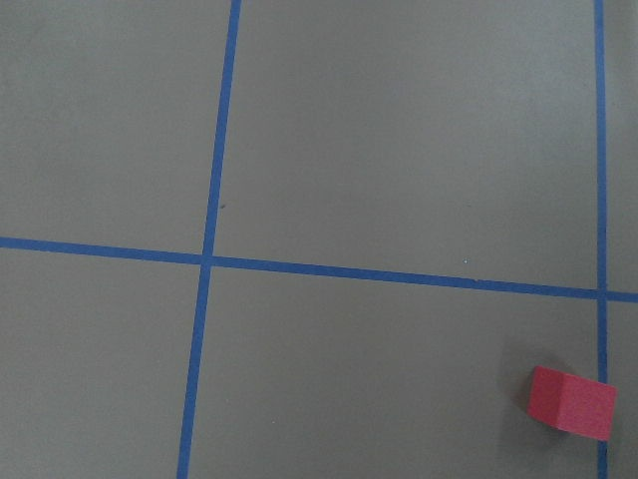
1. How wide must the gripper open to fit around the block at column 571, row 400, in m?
About 0.050 m, judging by the image.
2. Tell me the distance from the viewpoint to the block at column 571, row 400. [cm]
Maybe 40.9 cm.
